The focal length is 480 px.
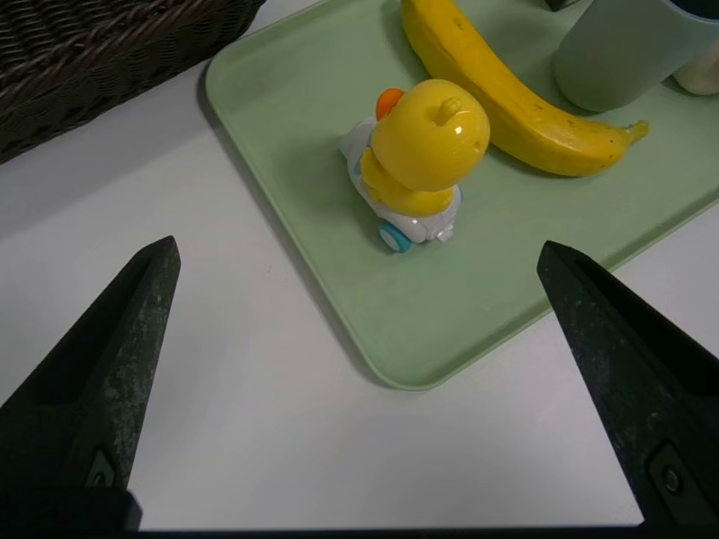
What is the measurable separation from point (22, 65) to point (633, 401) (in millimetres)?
273

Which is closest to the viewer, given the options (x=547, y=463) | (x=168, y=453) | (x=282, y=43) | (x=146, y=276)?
(x=146, y=276)

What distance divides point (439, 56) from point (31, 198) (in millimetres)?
288

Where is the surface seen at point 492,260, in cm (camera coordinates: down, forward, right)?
(-0.6, 33.3, 8.9)

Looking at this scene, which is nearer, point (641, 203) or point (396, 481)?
point (396, 481)

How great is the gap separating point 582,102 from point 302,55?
0.202 m

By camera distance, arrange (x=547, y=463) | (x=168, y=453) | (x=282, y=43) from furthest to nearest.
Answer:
1. (x=282, y=43)
2. (x=547, y=463)
3. (x=168, y=453)

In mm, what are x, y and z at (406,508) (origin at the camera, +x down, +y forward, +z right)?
(146, 295, 28)

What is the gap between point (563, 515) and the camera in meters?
0.307

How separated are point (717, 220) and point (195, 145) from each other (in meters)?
0.374

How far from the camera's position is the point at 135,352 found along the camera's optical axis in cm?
8.8

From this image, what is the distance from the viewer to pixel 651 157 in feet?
1.197

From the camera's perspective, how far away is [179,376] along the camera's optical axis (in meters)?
0.293

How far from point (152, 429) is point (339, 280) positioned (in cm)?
14.9

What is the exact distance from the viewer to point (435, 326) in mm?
319

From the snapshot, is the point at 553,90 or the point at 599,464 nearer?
the point at 599,464

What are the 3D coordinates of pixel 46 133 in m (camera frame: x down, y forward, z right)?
(-0.089, 0.299, -0.204)

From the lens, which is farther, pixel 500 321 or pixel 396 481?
pixel 500 321

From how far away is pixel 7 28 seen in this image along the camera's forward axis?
1.025 feet

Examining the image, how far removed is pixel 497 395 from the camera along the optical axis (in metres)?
0.317

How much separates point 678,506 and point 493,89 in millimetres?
285

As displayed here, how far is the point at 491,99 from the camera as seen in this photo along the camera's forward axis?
0.318m

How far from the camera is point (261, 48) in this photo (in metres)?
0.343
